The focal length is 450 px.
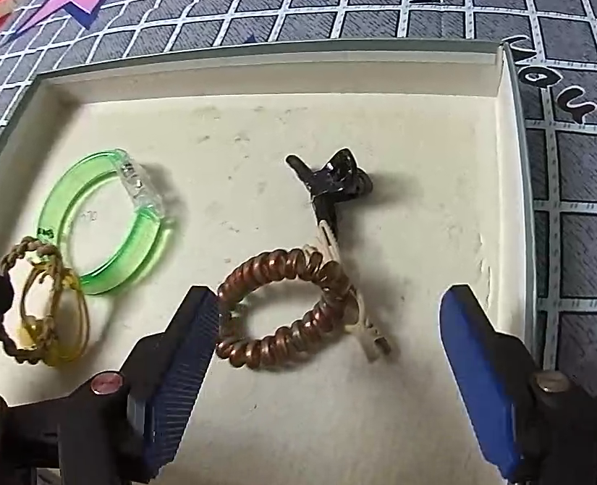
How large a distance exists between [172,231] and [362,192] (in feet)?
0.294

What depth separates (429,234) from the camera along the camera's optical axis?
0.569ft

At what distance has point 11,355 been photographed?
0.182m

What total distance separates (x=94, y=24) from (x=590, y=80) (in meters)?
0.372

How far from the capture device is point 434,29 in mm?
219

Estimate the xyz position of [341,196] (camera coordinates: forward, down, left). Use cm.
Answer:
(18.0, -1.9, -1.7)

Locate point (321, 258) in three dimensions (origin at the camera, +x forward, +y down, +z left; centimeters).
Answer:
(16.3, 0.6, -0.8)

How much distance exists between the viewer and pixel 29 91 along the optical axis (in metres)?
0.247

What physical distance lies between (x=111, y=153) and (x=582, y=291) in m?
0.229

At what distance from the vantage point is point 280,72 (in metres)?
0.210

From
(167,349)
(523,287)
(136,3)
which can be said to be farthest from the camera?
(136,3)

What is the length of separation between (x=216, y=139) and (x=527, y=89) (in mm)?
160

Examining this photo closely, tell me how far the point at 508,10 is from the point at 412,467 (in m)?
0.240

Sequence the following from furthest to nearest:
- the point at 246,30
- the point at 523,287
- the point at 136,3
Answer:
the point at 136,3 > the point at 246,30 > the point at 523,287

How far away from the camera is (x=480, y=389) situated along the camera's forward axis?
0.271 feet

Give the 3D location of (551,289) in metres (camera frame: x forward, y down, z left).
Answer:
(0.152, 0.021, -0.097)

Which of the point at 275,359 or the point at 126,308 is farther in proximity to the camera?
the point at 126,308

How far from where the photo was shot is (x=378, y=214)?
0.597 feet

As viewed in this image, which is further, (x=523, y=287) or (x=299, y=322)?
(x=299, y=322)

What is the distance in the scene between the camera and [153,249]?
0.665 ft

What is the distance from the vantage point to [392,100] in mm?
203

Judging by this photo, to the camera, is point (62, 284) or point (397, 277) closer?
point (397, 277)
